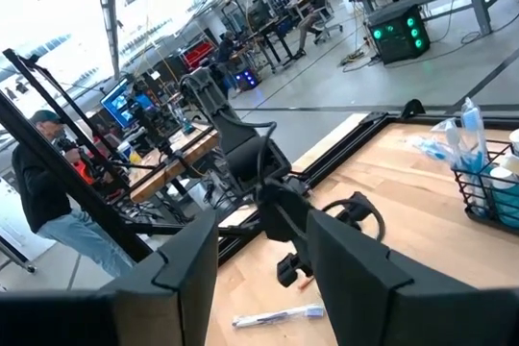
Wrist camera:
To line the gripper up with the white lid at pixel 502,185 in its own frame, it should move 333 millimetres right and 104 millimetres down.
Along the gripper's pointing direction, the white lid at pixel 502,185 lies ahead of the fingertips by 273 millimetres.
